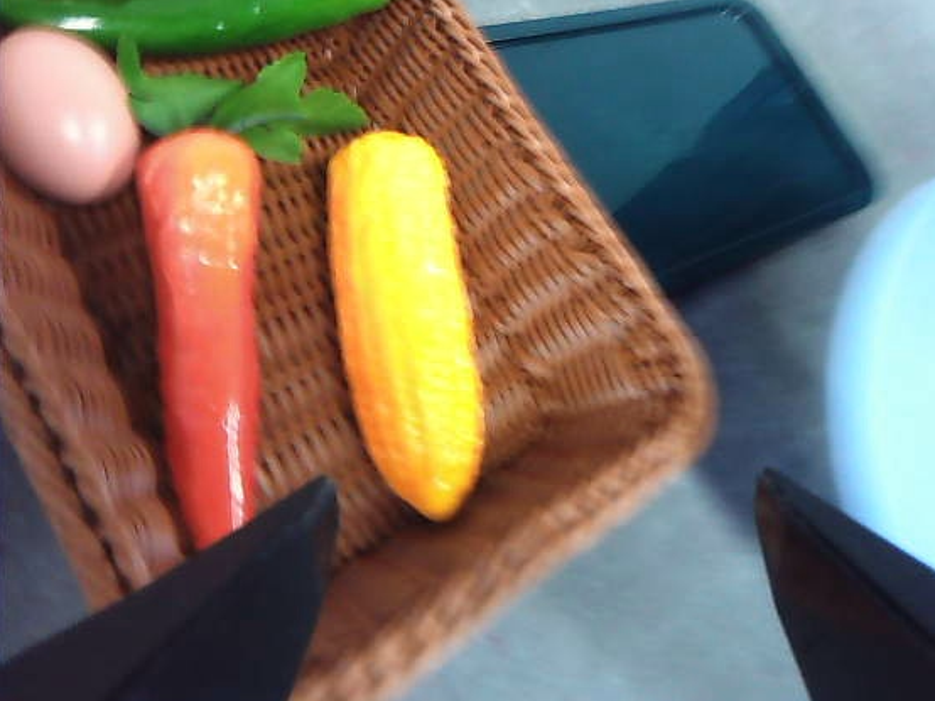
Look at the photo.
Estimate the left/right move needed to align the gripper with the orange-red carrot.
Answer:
108 millimeters left
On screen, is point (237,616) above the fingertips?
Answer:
No
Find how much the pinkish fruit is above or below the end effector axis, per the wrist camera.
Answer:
45 millimeters up
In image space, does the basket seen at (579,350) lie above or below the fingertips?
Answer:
Above
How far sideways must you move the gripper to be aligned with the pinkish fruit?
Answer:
156 millimeters left
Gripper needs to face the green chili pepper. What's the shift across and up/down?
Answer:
122 millimeters left / 77 millimeters up
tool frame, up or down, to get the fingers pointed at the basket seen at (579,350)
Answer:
Down
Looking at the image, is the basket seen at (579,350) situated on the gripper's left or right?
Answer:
Right
